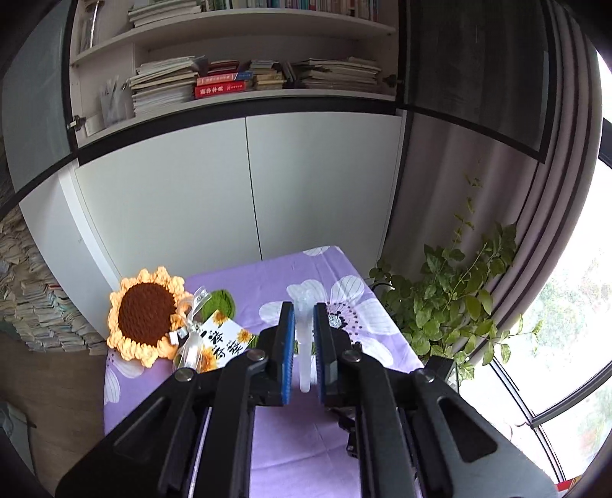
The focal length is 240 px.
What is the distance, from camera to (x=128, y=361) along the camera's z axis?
1.033 feet

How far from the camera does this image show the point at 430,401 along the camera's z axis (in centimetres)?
5.3

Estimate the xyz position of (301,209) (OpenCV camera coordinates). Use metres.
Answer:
(-0.017, -0.131, 0.754)

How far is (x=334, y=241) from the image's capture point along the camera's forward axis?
89.6 cm

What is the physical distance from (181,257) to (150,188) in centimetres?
24.8

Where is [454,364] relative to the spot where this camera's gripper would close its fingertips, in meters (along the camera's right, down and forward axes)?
(0.149, 0.081, 0.052)

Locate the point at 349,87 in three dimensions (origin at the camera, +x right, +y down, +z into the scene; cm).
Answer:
(14.5, -55.3, 65.3)

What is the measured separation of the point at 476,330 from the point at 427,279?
24.7cm

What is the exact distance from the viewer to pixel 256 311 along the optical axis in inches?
17.20

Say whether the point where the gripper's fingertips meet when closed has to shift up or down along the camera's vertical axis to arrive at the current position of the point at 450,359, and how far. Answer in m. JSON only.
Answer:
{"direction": "down", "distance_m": 0.076}

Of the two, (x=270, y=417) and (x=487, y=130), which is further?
(x=487, y=130)

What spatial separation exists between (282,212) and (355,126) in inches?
14.07

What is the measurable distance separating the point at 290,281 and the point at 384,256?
0.74 m

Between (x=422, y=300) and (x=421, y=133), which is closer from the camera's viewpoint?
(x=422, y=300)

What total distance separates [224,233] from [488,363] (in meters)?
0.90

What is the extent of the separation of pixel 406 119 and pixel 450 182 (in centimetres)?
26.9

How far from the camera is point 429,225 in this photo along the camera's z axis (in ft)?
2.59

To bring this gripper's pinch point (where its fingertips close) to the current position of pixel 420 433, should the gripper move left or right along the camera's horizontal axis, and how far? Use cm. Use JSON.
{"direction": "right", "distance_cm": 3.3}

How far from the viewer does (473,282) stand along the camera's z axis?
1.832 ft

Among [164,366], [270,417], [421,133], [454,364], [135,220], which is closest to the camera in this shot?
[454,364]

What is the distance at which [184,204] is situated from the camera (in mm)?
586

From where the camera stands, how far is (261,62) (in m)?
0.56

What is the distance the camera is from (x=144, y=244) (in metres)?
0.60

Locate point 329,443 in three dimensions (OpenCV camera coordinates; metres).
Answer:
(0.032, 0.272, 0.248)

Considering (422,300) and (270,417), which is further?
(422,300)

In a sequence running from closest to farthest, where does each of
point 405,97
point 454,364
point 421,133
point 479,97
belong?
point 454,364
point 479,97
point 405,97
point 421,133

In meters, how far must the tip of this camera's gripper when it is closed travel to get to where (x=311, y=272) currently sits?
0.40
